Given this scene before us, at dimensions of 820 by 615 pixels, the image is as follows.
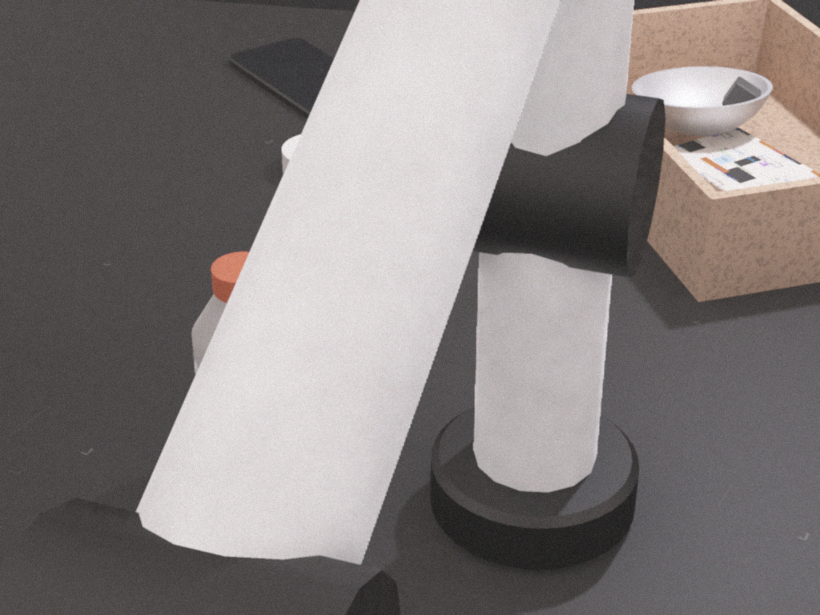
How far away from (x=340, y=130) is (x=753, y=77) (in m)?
0.734

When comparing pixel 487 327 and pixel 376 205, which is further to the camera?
pixel 487 327

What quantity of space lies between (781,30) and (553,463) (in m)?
0.583

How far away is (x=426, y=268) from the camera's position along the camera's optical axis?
0.427 meters

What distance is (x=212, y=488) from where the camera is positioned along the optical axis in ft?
1.260

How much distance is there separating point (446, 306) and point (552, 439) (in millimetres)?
297

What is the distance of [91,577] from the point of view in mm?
367

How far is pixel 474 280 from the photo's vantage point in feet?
3.191

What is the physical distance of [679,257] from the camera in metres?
0.968

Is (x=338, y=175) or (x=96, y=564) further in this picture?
(x=338, y=175)

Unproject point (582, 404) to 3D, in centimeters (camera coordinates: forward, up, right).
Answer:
(71.7, -4.7, 8.4)

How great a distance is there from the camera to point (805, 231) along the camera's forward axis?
0.944m

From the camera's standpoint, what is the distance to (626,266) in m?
0.649

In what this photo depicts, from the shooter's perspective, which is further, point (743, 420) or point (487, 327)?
point (743, 420)

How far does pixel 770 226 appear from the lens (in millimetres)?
934

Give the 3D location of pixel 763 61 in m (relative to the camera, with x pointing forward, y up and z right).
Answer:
(1.214, 0.202, 0.290)

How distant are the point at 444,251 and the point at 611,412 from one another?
0.439m
